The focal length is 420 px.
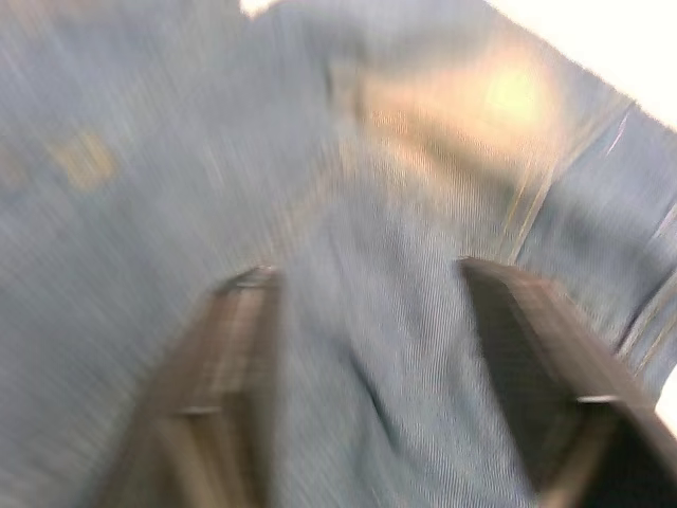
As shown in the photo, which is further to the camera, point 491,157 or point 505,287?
point 491,157

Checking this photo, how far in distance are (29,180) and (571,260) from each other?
0.884 feet

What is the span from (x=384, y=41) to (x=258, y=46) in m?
0.077

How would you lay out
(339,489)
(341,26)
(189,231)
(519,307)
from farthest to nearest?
(341,26) → (189,231) → (339,489) → (519,307)

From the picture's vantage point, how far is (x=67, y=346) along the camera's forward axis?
156 millimetres

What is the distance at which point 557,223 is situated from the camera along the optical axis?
0.215 m

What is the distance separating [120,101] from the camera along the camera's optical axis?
0.226m

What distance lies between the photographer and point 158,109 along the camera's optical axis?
0.737 ft

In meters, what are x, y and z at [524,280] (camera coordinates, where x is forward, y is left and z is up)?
(0.078, -0.035, -0.006)

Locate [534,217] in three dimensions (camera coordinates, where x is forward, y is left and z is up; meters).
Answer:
(0.215, -0.103, 0.016)

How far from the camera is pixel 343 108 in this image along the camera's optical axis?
233mm

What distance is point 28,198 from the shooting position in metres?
0.187

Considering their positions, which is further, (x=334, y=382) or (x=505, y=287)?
(x=334, y=382)

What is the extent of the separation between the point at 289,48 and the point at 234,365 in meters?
0.234

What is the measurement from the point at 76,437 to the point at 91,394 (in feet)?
0.048

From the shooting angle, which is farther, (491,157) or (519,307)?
(491,157)

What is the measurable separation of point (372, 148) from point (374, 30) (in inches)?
3.38

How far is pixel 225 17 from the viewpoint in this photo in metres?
0.258

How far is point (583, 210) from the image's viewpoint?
219mm

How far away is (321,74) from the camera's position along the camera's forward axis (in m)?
0.242

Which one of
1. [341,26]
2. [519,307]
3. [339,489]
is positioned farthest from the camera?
[341,26]

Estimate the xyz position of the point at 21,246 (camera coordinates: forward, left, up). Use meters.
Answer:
(0.175, 0.136, 0.001)
